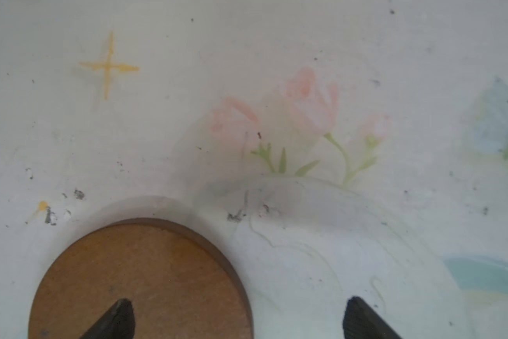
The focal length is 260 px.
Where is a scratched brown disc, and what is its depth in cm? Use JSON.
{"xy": [145, 260], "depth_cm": 12.2}
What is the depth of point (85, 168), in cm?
13.5
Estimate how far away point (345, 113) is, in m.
0.124
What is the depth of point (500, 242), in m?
0.120
